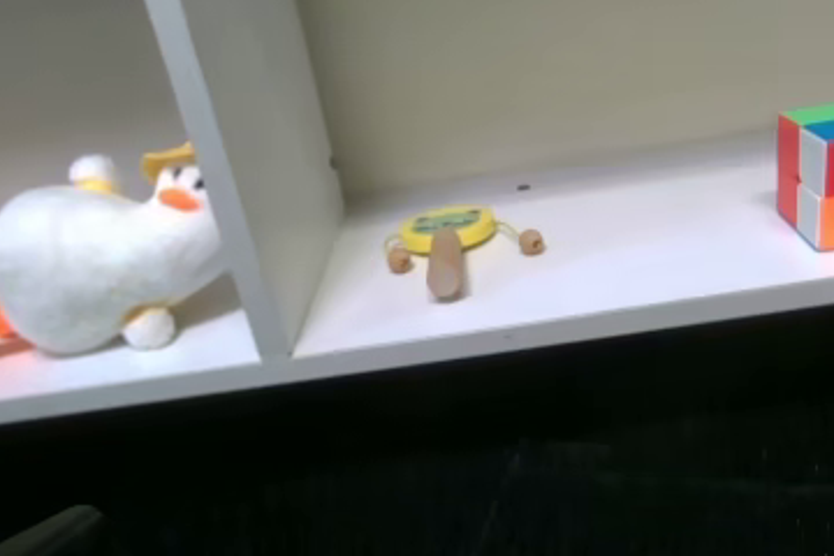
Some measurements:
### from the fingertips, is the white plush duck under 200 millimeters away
nope

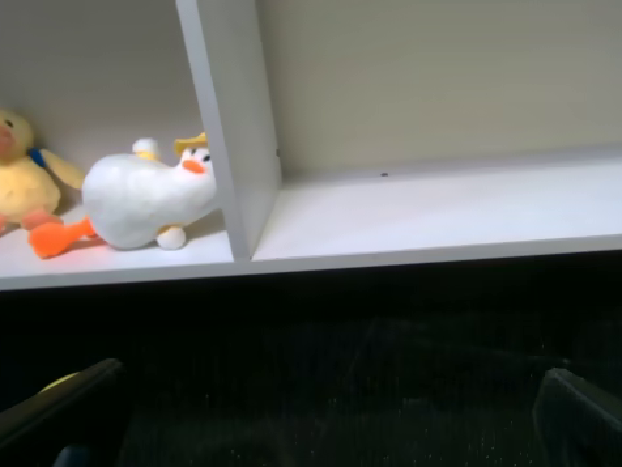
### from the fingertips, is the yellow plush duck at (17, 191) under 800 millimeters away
yep

